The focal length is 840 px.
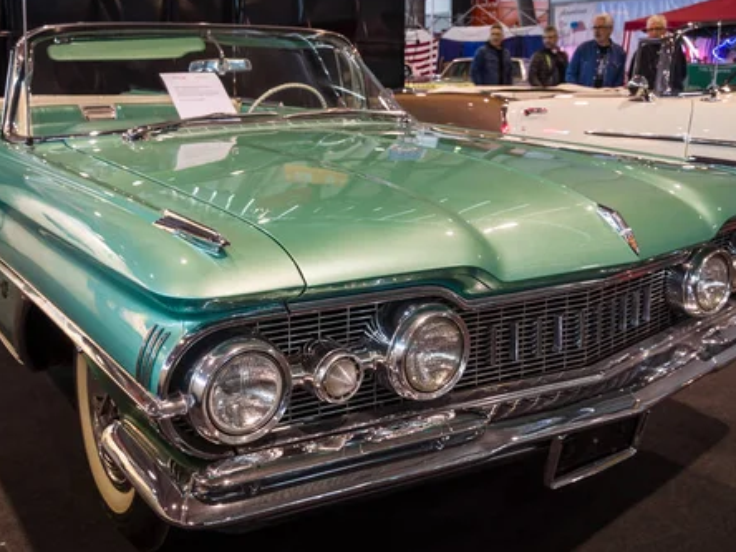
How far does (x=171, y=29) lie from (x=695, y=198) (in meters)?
1.92

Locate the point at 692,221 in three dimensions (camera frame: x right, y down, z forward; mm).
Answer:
(845, -142, 2215)

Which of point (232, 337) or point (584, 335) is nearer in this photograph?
point (232, 337)

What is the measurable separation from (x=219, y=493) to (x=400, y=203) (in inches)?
29.8

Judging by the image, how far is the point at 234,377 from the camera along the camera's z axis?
1.50m

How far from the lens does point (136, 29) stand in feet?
9.87

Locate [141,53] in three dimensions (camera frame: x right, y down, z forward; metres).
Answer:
(-0.83, -0.81, 3.06)

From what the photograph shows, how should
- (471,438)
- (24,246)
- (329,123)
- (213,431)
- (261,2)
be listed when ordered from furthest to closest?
(261,2)
(329,123)
(24,246)
(471,438)
(213,431)

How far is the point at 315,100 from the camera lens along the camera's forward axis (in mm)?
3398

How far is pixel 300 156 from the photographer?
94.2 inches

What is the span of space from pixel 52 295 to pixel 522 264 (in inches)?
42.1

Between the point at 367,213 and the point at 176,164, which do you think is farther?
the point at 176,164

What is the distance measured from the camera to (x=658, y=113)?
4786mm

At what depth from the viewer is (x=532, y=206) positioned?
1980 millimetres

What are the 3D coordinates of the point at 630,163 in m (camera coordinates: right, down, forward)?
(0.80, -0.34, 2.59)

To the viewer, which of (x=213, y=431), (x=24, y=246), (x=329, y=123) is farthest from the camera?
(x=329, y=123)

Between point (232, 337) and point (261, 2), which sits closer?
point (232, 337)

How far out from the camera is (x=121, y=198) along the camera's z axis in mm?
1916

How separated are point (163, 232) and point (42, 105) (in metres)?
1.55

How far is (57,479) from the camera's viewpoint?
2.49 metres

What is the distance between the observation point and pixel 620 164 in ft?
8.35

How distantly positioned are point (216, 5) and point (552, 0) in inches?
741

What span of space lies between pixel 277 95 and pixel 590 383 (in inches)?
76.6
